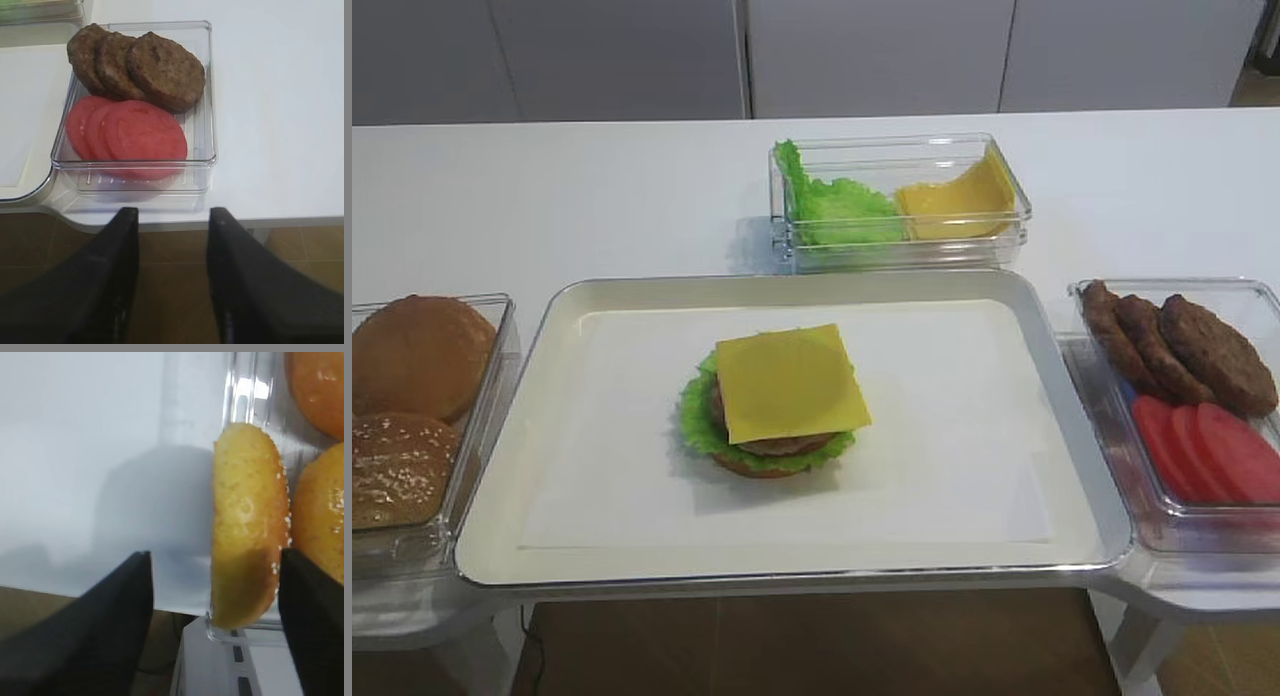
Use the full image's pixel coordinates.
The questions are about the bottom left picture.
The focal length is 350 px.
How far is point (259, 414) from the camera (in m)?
0.214
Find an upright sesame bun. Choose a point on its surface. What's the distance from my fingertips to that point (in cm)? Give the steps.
Where the fingertips would meet: pixel (215, 588), depth ~ 12.1 cm
Upright sesame bun: pixel (248, 524), depth ~ 12.6 cm
Ahead = object depth - fingertip depth = 12.6 - 12.1 = 0.5 cm
Right of the fingertips ~ 1.2 cm
Down from the fingertips ~ -2.2 cm
Distance = sqrt(ahead**2 + right**2 + down**2) = sqrt(0.5**2 + 1.2**2 + (-2.2)**2) = 2.6 cm
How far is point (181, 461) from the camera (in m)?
0.215
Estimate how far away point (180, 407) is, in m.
0.212
